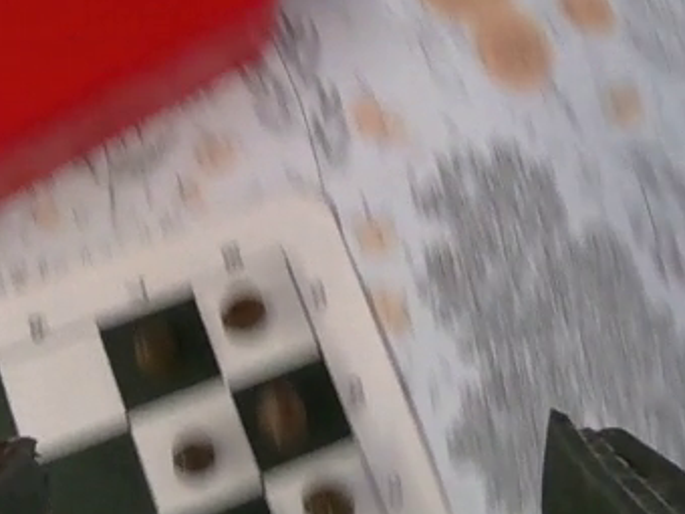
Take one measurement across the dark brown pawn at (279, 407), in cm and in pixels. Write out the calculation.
Actual size: about 2.4 cm
Opposite edges: (276, 383), (287, 451)
Apparent size = sqrt((287 - 276)^2 + (451 - 383)^2) = 69 px
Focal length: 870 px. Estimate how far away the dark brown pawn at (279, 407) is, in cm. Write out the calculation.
Distance = focal length * actual size / apparent size = 870 * 2.4 / 69 = 30.3 cm
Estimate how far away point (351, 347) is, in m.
0.321
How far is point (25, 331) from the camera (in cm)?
31.3
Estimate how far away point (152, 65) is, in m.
0.290
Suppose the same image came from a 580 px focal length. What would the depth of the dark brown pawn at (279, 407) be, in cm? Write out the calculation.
Distance = focal length * actual size / apparent size = 580 * 2.4 / 69 = 20.2 cm
